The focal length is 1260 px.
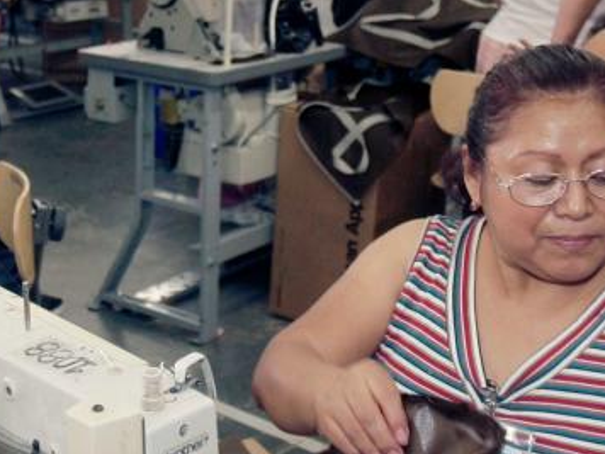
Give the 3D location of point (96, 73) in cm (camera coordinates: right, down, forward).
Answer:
(-68, -50, 411)

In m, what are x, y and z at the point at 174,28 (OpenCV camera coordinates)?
(-0.39, -0.61, 3.82)

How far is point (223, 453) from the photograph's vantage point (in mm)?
1652

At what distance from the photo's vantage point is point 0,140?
20.3 ft

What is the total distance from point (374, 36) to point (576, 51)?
249 cm

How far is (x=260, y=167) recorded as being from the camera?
13.1 ft

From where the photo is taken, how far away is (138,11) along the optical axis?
6.87 m

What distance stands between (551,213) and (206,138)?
2427mm

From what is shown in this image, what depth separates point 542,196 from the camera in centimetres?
144

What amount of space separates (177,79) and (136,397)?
264 centimetres

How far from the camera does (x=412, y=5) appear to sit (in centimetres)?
403

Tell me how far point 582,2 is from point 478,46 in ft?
1.80

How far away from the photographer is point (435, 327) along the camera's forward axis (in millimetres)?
1549

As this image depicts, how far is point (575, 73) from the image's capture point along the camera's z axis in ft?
4.82

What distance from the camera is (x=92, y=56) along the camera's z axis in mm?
3983

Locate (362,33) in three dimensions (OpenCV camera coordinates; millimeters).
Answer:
(188, -618, 4027)

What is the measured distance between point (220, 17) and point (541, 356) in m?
2.43

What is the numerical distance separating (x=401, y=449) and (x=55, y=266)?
11.6ft
